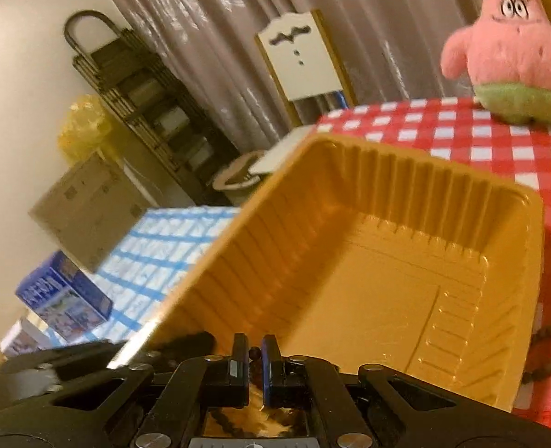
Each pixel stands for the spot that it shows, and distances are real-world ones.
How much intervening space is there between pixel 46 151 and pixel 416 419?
2.088 meters

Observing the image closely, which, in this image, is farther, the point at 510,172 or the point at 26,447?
the point at 510,172

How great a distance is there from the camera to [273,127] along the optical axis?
1901mm

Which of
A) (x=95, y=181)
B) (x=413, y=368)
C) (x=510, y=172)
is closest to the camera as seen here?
(x=413, y=368)

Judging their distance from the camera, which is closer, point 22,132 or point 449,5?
point 449,5

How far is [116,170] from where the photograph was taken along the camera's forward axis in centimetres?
150.5

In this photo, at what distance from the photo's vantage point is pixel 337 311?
0.843 feet

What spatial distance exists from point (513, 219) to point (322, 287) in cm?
16.7

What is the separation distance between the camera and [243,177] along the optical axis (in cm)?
196.8

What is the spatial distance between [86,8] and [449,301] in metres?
2.490

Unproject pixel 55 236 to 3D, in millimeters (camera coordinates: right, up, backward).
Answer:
(-938, -31, -1259)

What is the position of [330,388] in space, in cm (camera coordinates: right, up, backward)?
(1.4, -3.9, -7.4)

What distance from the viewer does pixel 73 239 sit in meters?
1.317

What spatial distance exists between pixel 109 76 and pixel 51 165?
64.8 cm

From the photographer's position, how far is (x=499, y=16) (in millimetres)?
294

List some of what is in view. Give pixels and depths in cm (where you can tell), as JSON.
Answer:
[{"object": "tray", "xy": [392, 264], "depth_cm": 27.3}, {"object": "bead string", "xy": [255, 352]}]

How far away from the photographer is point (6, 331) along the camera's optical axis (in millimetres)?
1455

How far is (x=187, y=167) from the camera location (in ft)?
7.048
